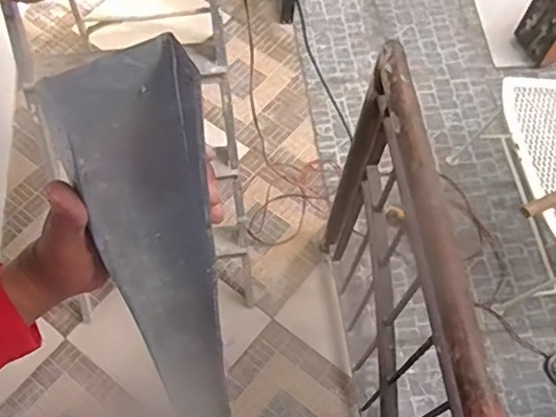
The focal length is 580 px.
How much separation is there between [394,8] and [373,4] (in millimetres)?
84

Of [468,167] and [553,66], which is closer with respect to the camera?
[468,167]

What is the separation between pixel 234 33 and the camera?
7.533ft

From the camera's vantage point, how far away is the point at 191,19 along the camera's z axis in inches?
80.23

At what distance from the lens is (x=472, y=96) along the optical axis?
2167 millimetres

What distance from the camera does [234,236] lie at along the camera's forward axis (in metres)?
1.550

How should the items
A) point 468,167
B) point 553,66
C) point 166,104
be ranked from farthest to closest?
1. point 553,66
2. point 468,167
3. point 166,104

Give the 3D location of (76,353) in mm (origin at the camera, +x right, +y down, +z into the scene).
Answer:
(-579, 417, 1589)

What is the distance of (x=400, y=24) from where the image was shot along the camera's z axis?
2.342m

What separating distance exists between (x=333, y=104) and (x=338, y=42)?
1.028 feet

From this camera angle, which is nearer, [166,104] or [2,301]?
[166,104]

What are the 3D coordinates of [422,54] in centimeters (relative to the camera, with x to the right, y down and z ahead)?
(52.3, -55.4, 227.1)

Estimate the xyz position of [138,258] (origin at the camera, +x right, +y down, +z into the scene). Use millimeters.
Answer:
(-110, 40, 445)

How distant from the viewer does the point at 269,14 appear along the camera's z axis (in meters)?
2.418

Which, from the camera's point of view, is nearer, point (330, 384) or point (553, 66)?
point (330, 384)

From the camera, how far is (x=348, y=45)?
7.489ft

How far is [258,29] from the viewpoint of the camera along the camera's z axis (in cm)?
233.2

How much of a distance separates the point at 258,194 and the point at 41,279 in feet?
4.844

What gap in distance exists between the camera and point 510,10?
2405 millimetres

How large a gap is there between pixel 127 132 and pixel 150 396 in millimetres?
1348

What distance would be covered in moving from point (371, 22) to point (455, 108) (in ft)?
1.652

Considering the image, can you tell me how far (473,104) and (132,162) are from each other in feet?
6.481

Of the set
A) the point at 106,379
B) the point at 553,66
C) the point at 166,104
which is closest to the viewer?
the point at 166,104
